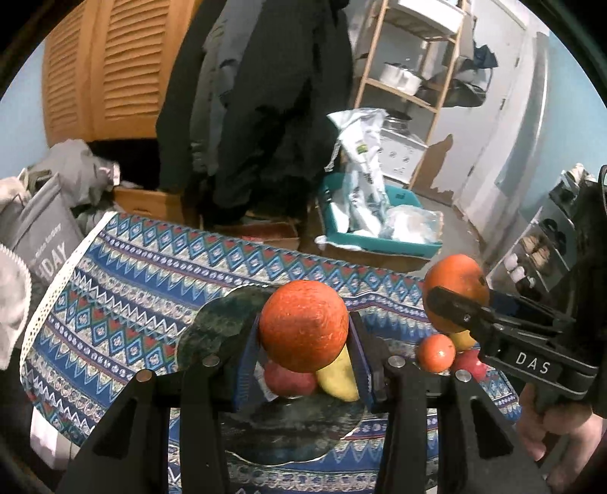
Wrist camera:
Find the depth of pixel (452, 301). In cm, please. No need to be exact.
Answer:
The camera is 12 centimeters from pixel (452, 301).
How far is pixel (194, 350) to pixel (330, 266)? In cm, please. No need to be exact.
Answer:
About 27 centimeters, straight-line.
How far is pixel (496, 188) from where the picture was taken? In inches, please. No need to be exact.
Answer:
50 inches or so.
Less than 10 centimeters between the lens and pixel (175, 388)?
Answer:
yes
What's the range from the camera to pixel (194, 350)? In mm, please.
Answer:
259 millimeters or so.
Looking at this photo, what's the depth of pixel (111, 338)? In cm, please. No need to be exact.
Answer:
It's 24 centimeters away.
